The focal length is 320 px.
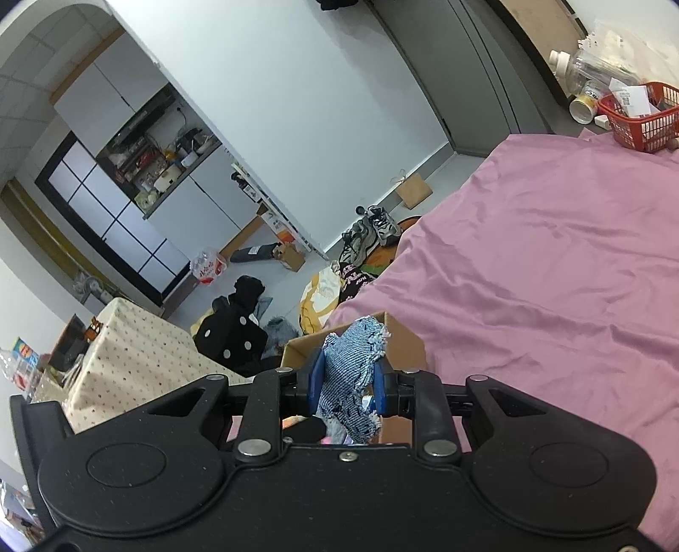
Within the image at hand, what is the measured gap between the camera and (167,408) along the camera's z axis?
7.0 centimetres

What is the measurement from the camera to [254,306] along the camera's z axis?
5.306 ft

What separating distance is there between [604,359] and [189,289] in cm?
286.8

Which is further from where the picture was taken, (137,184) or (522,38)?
(137,184)

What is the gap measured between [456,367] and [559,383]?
125mm

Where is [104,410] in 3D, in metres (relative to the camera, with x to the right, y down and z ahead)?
(-0.496, 0.266, 0.459)

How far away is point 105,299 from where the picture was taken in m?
2.160

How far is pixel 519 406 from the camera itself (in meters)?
0.072

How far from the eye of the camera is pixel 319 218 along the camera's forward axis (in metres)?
1.420

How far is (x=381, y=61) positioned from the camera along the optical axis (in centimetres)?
121.2

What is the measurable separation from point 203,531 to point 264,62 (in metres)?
1.390

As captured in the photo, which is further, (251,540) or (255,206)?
(255,206)

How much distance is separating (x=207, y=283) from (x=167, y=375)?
5.917 feet

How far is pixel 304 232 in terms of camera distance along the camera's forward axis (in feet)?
4.729

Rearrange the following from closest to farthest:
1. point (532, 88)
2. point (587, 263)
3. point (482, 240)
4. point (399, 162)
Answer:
point (587, 263), point (482, 240), point (532, 88), point (399, 162)

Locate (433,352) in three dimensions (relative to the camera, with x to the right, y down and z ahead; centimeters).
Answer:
(10.6, 9.0, 37.8)

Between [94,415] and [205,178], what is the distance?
2080 millimetres

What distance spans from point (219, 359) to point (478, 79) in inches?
60.58

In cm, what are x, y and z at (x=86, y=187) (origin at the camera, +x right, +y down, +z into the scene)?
(-237.1, -84.1, 203.1)

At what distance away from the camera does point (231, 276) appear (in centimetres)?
215.3

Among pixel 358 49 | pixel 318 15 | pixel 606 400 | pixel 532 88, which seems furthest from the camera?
pixel 358 49

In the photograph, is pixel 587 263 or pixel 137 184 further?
pixel 137 184

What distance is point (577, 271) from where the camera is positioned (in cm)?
30.8
